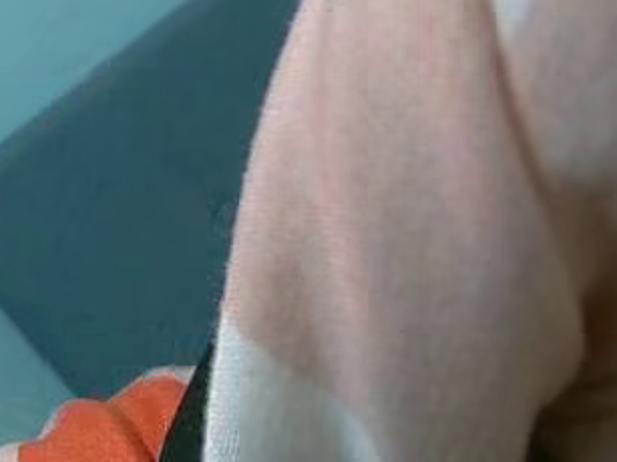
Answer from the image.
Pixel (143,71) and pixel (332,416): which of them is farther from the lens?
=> Pixel (143,71).
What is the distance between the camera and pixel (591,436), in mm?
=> About 79 mm.
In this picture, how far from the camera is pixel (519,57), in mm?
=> About 62 mm.
